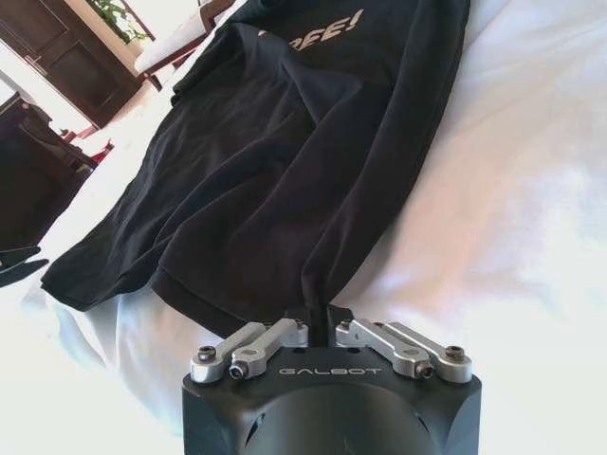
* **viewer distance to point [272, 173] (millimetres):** 343
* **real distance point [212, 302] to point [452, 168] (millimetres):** 189
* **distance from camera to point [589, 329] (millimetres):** 152
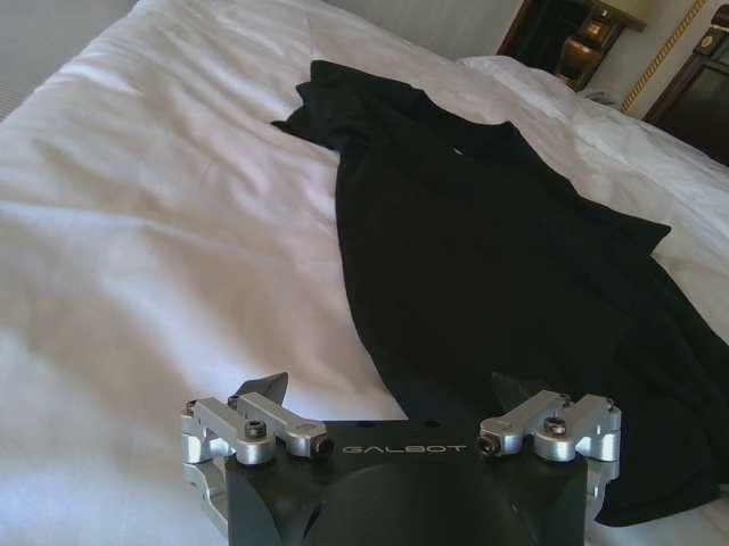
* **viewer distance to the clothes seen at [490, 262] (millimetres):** 427
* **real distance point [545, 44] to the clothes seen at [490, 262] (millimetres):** 3682
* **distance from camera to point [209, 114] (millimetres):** 447
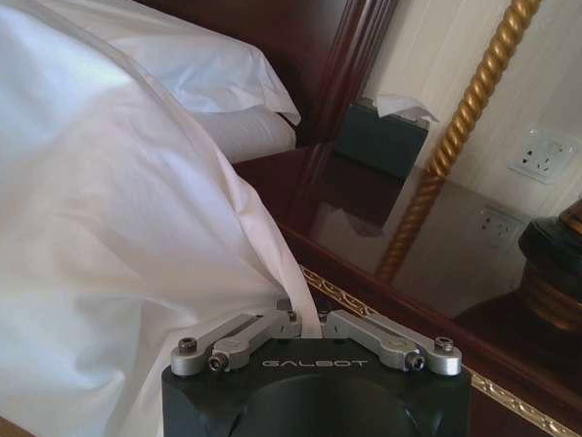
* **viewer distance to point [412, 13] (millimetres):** 756
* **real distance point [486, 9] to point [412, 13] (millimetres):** 133
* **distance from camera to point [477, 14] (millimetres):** 703
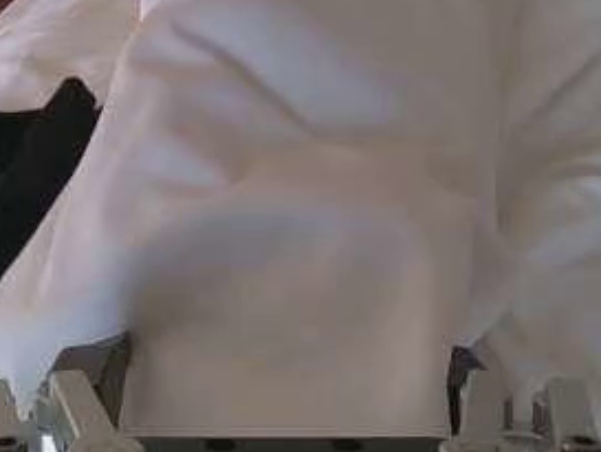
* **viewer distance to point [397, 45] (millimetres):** 275
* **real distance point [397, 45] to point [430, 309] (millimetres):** 104
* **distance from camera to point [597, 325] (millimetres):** 306
